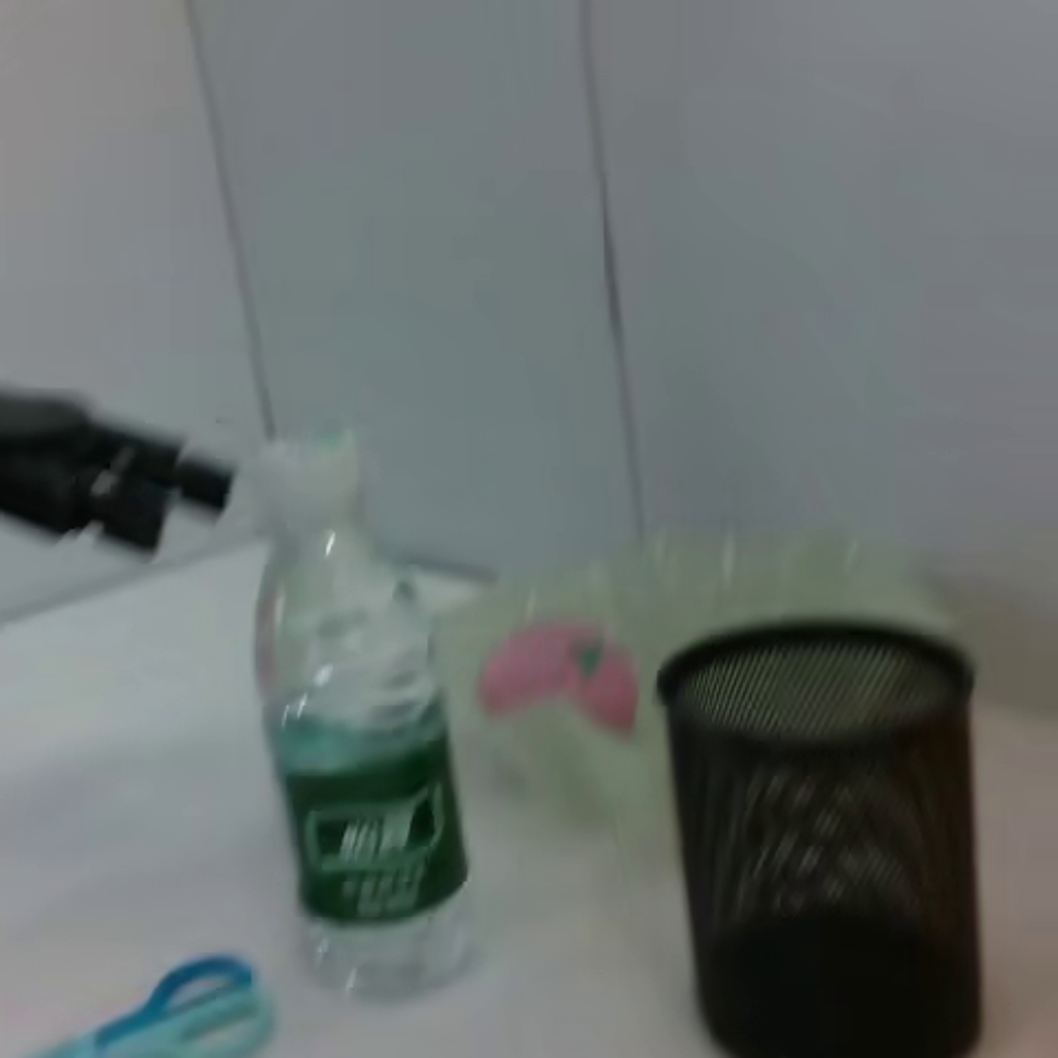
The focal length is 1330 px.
For the bottle near 353,710, the width is 2.2 inches.
From the viewpoint of this photo, the bottle near 353,710 is 16.3 inches away.
The distance from the camera to the scissors near 208,1012 comes out to 17.1 inches.
